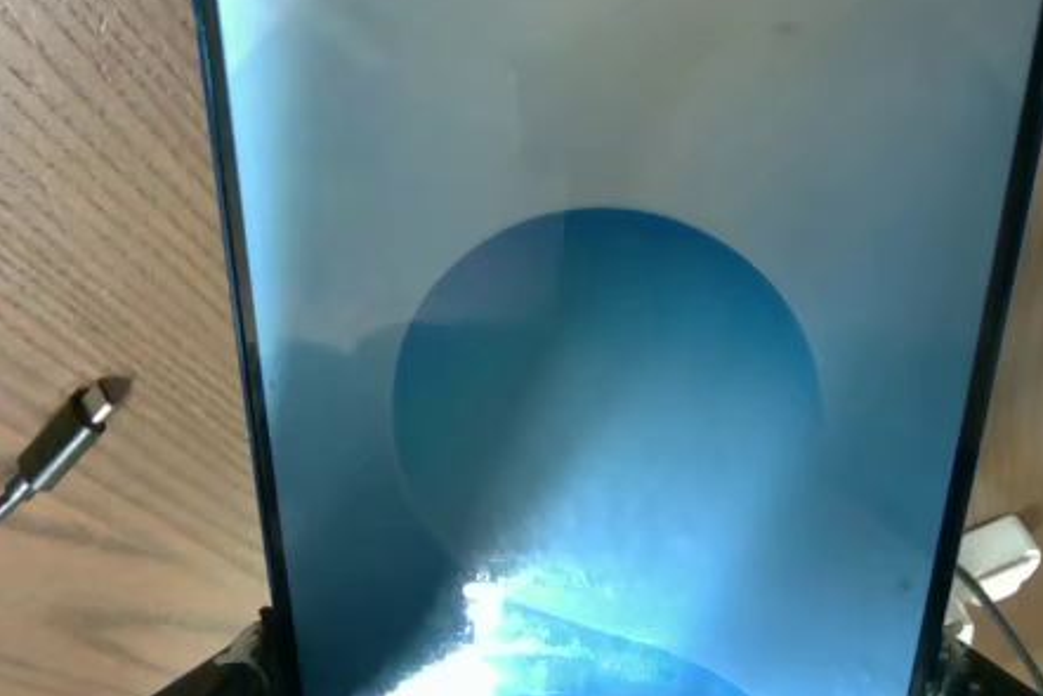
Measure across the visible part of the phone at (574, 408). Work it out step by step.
Actual size ≈ 7.7 cm
Edges: (248, 408), (985, 408)
Size in the image = 985 - 248 = 737 px
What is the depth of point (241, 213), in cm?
7.5
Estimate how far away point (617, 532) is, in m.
0.08
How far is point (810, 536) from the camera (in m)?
0.08
